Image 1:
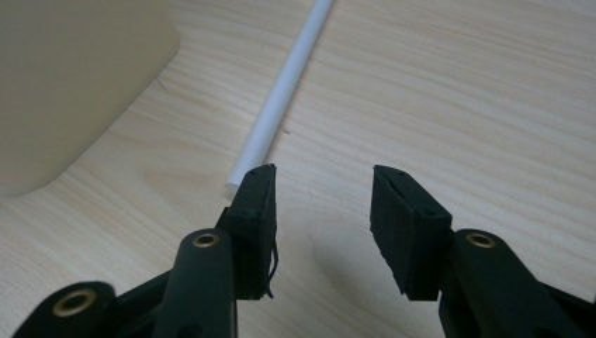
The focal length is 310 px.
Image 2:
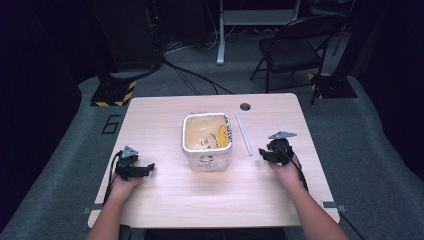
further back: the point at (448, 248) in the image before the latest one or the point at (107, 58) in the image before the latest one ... The point at (107, 58) in the image before the latest one
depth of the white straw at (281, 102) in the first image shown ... 17.2 cm
